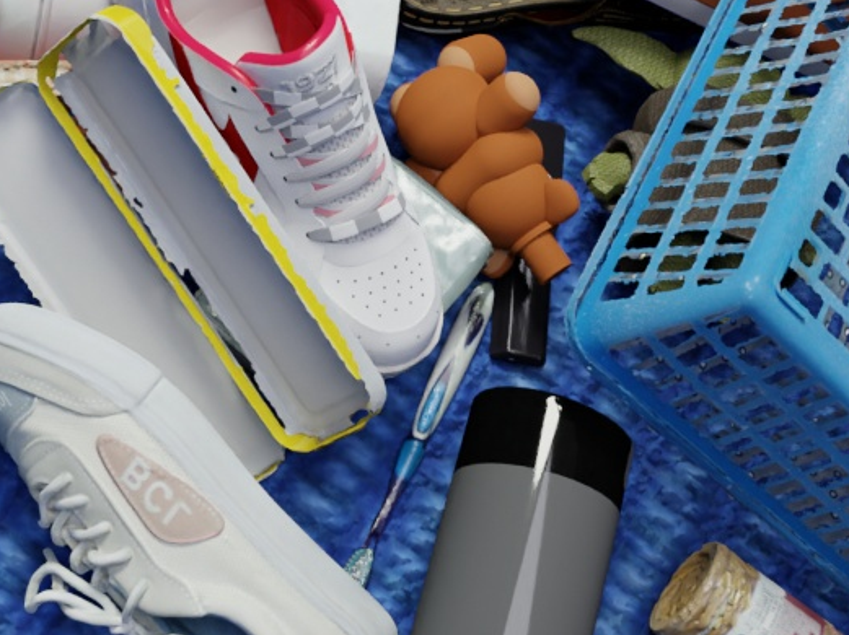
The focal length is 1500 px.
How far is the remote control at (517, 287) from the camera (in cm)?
78.8
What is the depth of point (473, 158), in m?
0.726
